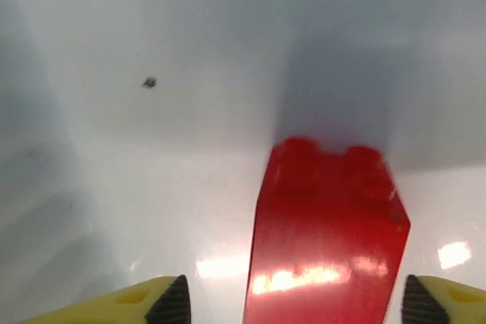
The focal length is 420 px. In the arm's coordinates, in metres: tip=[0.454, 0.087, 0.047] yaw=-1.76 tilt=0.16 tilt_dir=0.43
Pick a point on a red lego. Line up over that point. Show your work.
Red lego: at (326, 249)
Going straight down, the gripper lands at: (296, 296)
Error right in the image ≈ 0.007 m
Error up in the image ≈ 0.013 m
Image right, in the arm's axes = (cos(yaw), sin(yaw)) = (cos(-1.76), sin(-1.76)) = (-0.188, -0.982)
Image up, in the arm's axes = (-sin(yaw), cos(yaw)) = (0.982, -0.188)
Move = error right × image right + error up × image up = 0.007 × (-0.188, -0.982) + 0.013 × (0.982, -0.188) = (0.011, -0.009) m
New position = tip + move = (0.454, 0.087) + (0.011, -0.009) = (0.465, 0.078) m
Distance to move = √(0.011² + (-0.009)²) = 0.014 m
Lined up before moving (within 0.02 m)? 0.014 < 0.02, so yes
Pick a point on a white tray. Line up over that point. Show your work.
White tray: at (108, 11)
Going straight down, the gripper lands at: (296, 296)
Error right in the image ≈ -0.049 m
Error up in the image ≈ 0.061 m
Image right, in the arm's axes = (cos(yaw), sin(yaw)) = (cos(-1.76), sin(-1.76)) = (-0.188, -0.982)
Image up, in the arm's axes = (-sin(yaw), cos(yaw)) = (0.982, -0.188)
Move = error right × image right + error up × image up = -0.049 × (-0.188, -0.982) + 0.061 × (0.982, -0.188) = (0.069, 0.037) m
New position = tip + move = (0.454, 0.087) + (0.069, 0.037) = (0.523, 0.124) m
Distance to move = √(0.069² + 0.037²) = 0.078 m
Lined up before moving (within 0.02 m)? 0.078 ≥ 0.02, so no
